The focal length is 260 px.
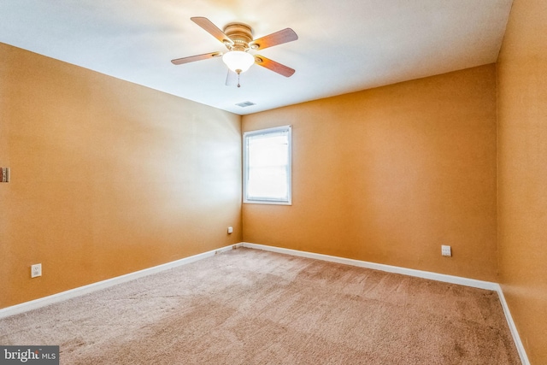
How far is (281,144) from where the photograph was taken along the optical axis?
471cm

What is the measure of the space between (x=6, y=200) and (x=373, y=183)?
13.8 ft

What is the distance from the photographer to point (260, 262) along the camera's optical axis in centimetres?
409

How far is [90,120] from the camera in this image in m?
3.08

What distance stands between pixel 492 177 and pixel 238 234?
4007 millimetres

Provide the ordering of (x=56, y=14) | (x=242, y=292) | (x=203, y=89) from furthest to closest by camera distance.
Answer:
(x=203, y=89)
(x=242, y=292)
(x=56, y=14)

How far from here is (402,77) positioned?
338cm

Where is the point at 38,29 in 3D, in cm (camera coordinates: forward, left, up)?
(227, 205, 134)

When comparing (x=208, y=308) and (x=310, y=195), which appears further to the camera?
(x=310, y=195)

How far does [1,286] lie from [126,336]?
1430 millimetres

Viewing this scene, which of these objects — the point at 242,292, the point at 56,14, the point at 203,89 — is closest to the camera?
the point at 56,14

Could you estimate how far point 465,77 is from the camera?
122 inches

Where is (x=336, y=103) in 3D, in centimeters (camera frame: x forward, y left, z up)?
(410, -99, 125)

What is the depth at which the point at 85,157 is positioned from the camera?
9.93 feet

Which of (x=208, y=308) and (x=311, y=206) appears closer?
(x=208, y=308)

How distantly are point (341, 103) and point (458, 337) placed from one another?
10.5ft

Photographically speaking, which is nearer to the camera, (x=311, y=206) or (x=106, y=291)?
(x=106, y=291)

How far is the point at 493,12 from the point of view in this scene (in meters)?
2.08

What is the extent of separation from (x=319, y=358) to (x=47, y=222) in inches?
117

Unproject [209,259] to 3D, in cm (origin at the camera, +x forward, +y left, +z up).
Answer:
(430, 105, -127)

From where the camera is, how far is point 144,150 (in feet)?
11.9

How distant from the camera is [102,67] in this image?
3010 mm

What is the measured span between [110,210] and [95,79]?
1.60 metres
